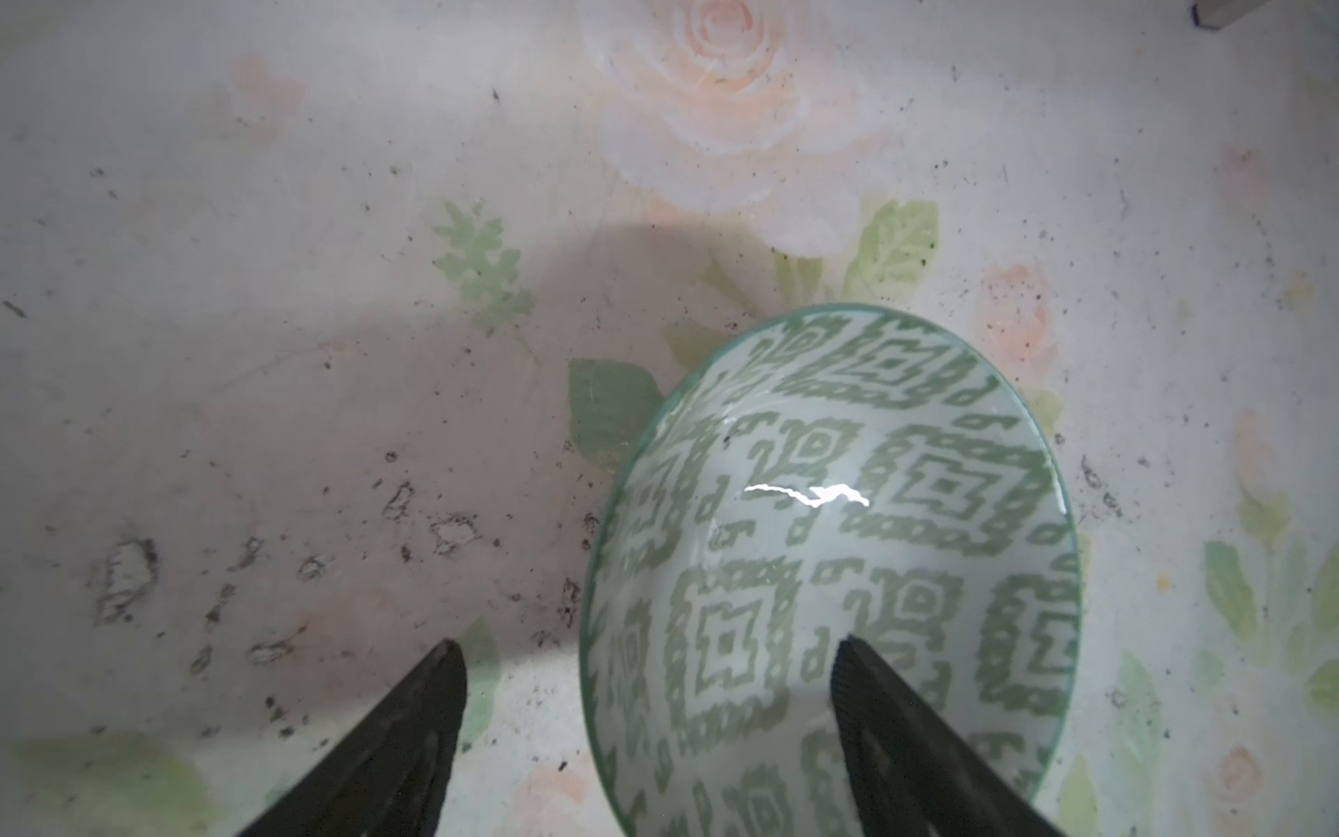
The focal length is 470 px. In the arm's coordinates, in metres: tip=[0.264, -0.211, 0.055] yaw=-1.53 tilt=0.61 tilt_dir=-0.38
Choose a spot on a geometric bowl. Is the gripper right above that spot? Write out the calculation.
Geometric bowl: pixel (834, 522)
Spot straight below the gripper: (606, 604)
Error right in the image ≈ 0.068 m
Error up in the image ≈ 0.021 m
Image right, in the arm's axes = (cos(yaw), sin(yaw)) = (cos(-1.53), sin(-1.53)) = (0.041, -0.999)
Image up, in the arm's axes = (-sin(yaw), cos(yaw)) = (0.999, 0.041)
Move = error right × image right + error up × image up = 0.068 × (0.041, -0.999) + 0.021 × (0.999, 0.041) = (0.024, -0.067) m
Target = tip + move = (0.264, -0.211) + (0.024, -0.067) = (0.288, -0.278) m
Distance to move = √(0.024² + (-0.067)²) = 0.071 m
Lined up (within 0.02 m)? 0.071 ≥ 0.02, so no
